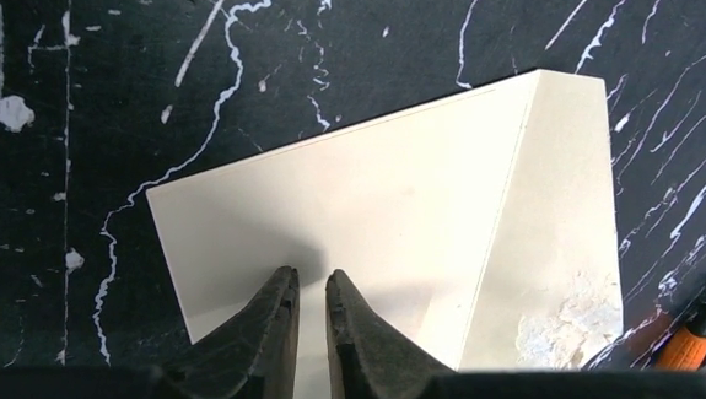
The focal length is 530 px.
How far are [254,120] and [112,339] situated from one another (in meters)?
0.067

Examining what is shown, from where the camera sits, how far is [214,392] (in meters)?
0.064

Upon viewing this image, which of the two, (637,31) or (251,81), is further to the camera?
(637,31)

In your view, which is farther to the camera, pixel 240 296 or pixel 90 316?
pixel 240 296

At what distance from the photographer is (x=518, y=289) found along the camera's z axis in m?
0.224

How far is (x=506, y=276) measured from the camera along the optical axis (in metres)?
0.214

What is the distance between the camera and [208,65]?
10.0 centimetres

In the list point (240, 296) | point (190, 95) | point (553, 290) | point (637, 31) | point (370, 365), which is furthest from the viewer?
point (553, 290)

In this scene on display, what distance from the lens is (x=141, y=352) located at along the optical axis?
0.137m

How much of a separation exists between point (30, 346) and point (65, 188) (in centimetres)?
4.4

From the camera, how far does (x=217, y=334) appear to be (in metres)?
0.093

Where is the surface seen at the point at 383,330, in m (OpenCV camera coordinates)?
(0.005, 0.024, 0.097)

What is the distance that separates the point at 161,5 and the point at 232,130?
30 millimetres

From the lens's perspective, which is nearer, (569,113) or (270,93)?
(270,93)

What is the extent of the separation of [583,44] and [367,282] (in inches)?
3.71

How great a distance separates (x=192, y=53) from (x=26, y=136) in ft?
0.107

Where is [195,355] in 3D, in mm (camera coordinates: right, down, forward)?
(-25, 25, 83)

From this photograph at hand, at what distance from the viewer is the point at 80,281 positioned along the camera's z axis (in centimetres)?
11.3

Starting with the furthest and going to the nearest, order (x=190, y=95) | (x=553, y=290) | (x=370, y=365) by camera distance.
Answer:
1. (x=553, y=290)
2. (x=190, y=95)
3. (x=370, y=365)

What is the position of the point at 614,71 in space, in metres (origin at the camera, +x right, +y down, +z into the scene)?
(0.082, -0.040, 0.173)

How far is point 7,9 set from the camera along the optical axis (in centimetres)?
7.7

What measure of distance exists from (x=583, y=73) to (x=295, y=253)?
102mm

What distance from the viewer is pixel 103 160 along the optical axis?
0.099 metres
